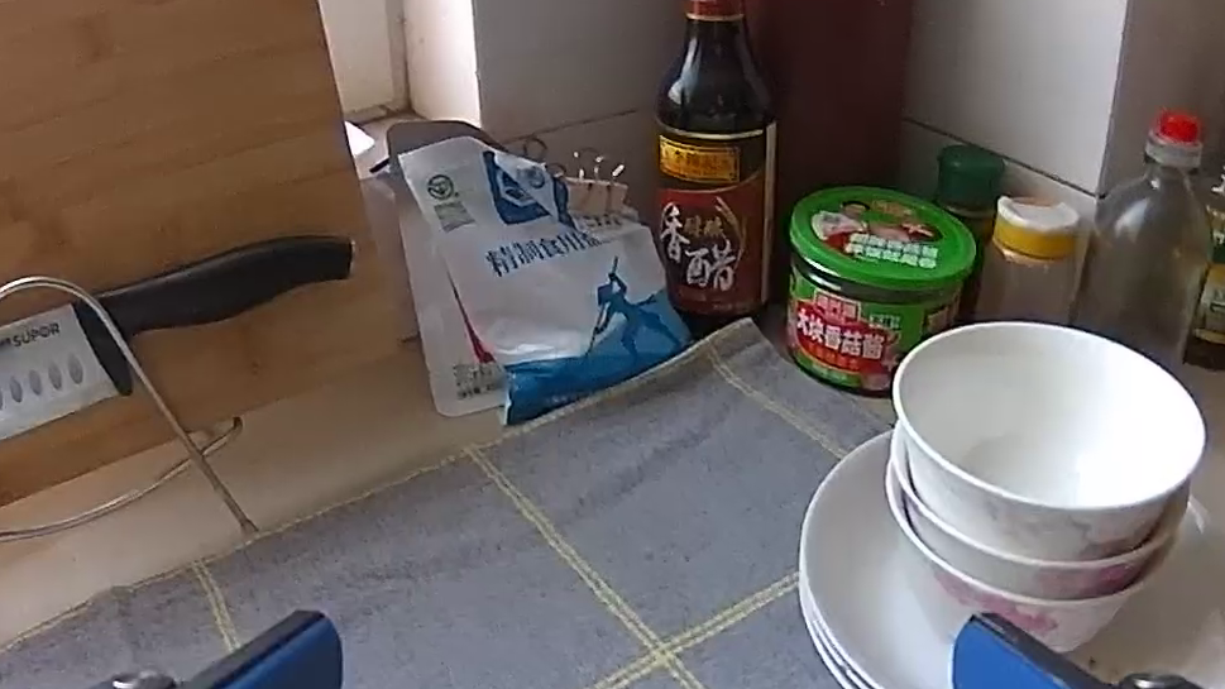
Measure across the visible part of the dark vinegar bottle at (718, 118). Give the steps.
Actual span ≈ 6.2 cm
Edges: (657, 117), (773, 120)
Span in pixels = √((773 − 657)² + (120 − 117)²) = 116 px
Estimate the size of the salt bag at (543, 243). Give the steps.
Actual span ≈ 13.2 cm
Edges: (504, 152), (604, 387)
Span in pixels = √((604 − 504)² + (387 − 152)²) = 255 px
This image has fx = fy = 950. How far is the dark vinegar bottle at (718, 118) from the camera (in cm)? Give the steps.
Distance from the camera = focal length × actual span ÷ span in pixels = 950 × 6.2 ÷ 116 = 50.8 cm
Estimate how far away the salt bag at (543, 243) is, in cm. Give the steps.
Distance from the camera = focal length × actual span ÷ span in pixels = 950 × 13.2 ÷ 255 = 49.2 cm
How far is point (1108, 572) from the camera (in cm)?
27.6
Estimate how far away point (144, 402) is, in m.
0.375
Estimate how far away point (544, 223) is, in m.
0.499
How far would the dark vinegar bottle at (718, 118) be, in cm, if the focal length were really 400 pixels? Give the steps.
Distance from the camera = focal length × actual span ÷ span in pixels = 400 × 6.2 ÷ 116 = 21.4 cm
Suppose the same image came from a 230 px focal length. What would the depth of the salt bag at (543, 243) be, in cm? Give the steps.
Distance from the camera = focal length × actual span ÷ span in pixels = 230 × 13.2 ÷ 255 = 11.9 cm
